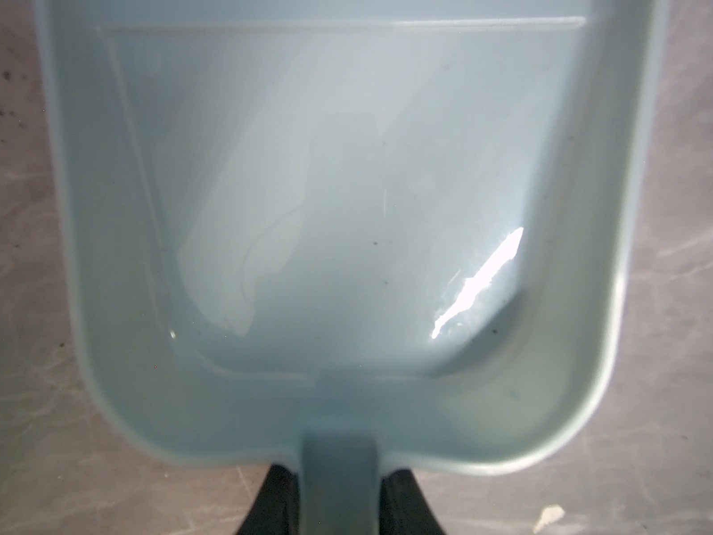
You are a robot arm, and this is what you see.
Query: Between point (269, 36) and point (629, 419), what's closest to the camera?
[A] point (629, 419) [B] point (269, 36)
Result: [B] point (269, 36)
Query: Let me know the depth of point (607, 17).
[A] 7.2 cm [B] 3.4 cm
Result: [A] 7.2 cm
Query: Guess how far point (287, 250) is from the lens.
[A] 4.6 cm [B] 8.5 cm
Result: [B] 8.5 cm
